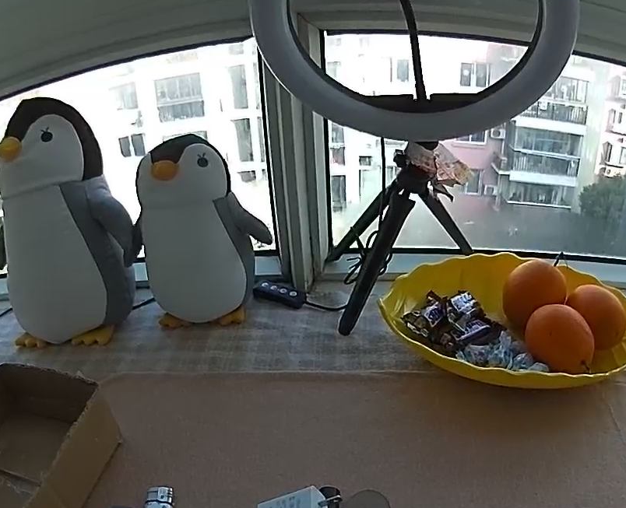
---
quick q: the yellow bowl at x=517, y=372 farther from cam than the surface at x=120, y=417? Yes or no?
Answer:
No
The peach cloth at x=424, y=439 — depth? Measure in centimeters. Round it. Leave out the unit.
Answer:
37
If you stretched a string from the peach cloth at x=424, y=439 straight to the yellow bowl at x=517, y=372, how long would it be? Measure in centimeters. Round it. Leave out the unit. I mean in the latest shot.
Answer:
10
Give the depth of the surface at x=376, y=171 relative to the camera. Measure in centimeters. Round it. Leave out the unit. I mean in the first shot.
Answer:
58
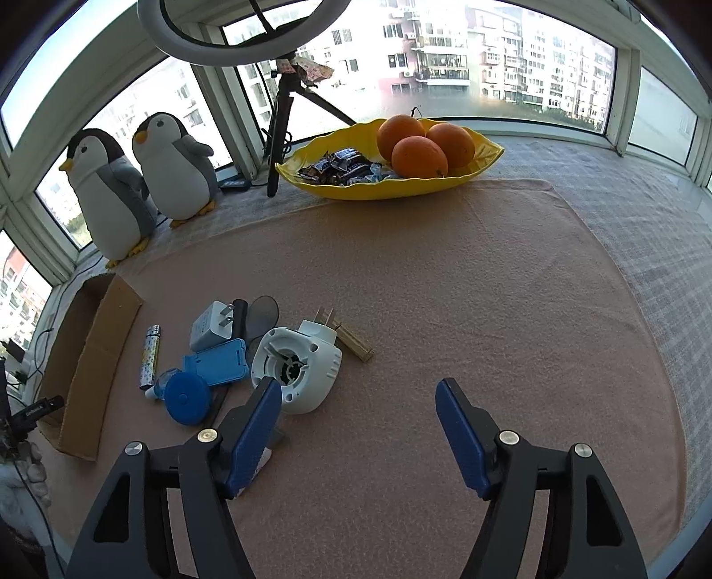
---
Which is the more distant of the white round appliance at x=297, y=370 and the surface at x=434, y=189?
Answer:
surface at x=434, y=189
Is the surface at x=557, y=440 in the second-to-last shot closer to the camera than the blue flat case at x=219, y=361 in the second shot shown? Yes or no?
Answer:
No
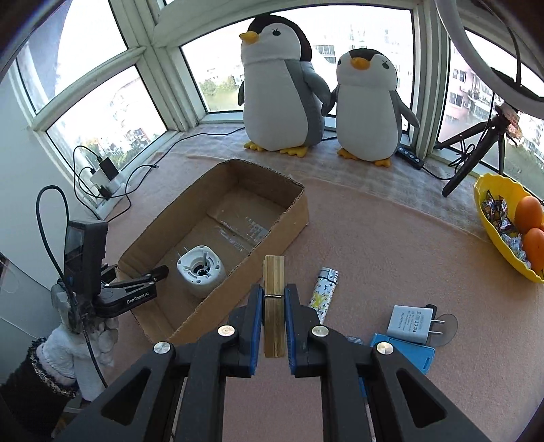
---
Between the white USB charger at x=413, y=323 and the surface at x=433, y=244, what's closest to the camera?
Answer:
white USB charger at x=413, y=323
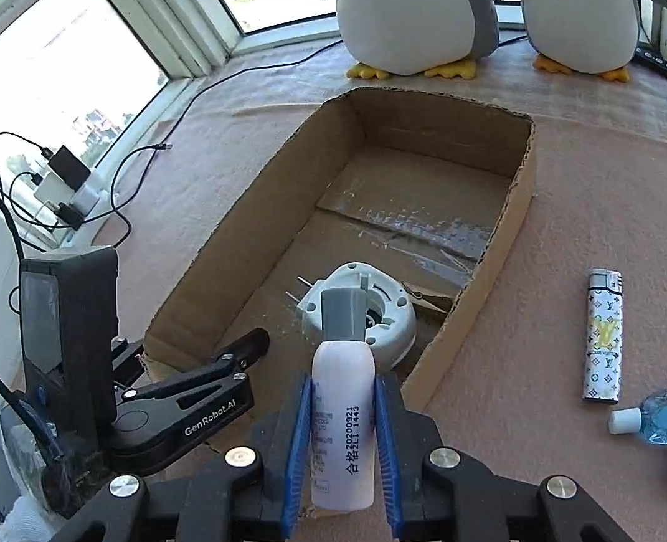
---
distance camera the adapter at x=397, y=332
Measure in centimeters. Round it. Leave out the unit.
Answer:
19
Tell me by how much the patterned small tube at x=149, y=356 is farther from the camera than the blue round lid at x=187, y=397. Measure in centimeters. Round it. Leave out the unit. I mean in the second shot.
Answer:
4
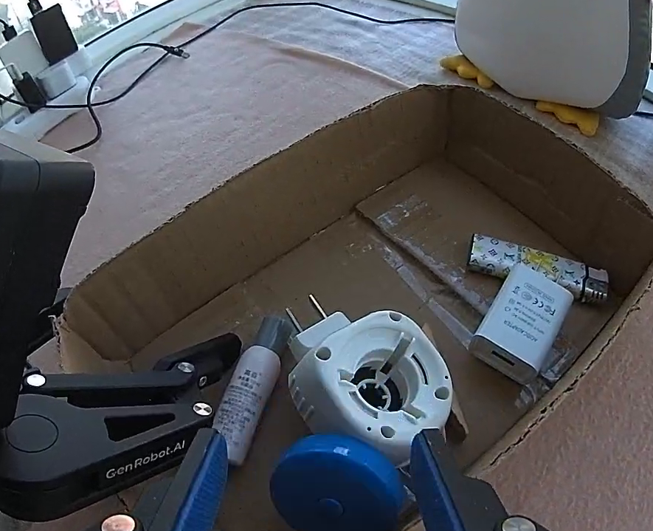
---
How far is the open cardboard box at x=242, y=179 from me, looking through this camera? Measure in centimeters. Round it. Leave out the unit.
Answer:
22
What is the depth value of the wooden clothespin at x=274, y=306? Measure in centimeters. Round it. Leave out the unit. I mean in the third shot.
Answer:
11
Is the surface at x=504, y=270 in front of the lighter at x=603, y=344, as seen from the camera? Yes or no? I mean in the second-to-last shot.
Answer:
No
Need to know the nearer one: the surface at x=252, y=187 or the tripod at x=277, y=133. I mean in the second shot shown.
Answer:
tripod at x=277, y=133
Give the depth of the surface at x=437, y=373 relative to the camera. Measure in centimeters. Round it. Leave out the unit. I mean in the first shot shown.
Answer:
45
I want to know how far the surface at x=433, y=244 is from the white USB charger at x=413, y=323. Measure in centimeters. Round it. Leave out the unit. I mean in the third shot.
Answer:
13
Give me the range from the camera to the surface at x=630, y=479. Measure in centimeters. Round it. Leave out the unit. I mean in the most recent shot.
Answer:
17
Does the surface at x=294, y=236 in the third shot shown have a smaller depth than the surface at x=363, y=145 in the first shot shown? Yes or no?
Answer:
Yes
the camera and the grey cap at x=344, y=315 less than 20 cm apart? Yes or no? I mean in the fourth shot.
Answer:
Yes
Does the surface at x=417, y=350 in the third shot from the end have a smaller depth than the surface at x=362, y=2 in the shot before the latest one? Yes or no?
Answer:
Yes
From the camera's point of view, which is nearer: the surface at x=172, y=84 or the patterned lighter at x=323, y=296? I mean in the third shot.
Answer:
patterned lighter at x=323, y=296
